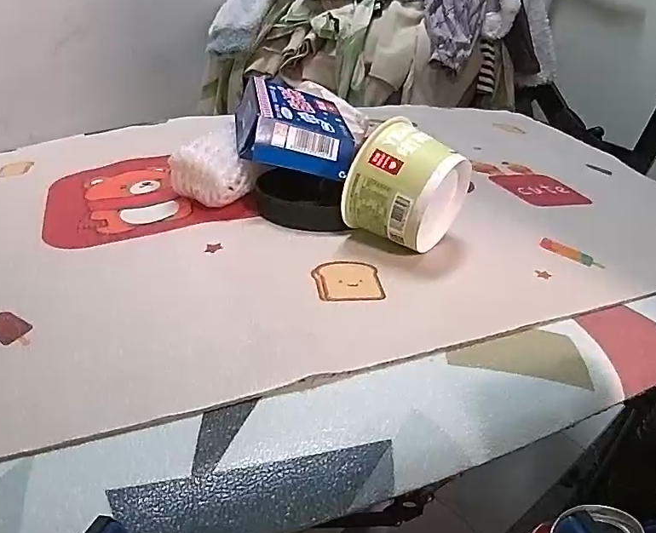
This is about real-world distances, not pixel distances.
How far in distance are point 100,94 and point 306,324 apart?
3.728 ft

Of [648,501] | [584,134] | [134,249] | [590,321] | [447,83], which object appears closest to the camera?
[590,321]

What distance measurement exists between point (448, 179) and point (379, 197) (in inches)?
1.79

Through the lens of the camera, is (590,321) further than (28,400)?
Yes

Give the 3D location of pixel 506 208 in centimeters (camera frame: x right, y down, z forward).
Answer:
(15.7, -5.6, 44.9)

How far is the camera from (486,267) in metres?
0.349

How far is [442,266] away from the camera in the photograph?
0.345 m

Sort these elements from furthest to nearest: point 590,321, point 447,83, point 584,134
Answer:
1. point 584,134
2. point 447,83
3. point 590,321

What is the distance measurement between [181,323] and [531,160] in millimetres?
488

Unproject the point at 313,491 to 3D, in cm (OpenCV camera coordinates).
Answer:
(-0.6, 8.9, 19.5)

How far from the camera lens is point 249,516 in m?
0.183

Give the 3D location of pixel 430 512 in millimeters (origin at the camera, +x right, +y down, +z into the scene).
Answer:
(159, 373, 731)

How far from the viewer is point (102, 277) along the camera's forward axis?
0.309m

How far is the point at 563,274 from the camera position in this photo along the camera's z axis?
1.151 feet

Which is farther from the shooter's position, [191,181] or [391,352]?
[191,181]

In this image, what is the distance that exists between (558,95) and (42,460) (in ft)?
4.814

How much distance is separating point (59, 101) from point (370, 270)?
1096 millimetres

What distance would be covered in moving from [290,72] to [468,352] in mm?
920

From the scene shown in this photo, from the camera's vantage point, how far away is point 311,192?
0.400m

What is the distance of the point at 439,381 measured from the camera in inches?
9.80

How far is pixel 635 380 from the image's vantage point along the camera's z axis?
0.896 ft

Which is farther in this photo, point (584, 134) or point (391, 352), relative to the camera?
point (584, 134)

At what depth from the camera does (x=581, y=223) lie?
439mm
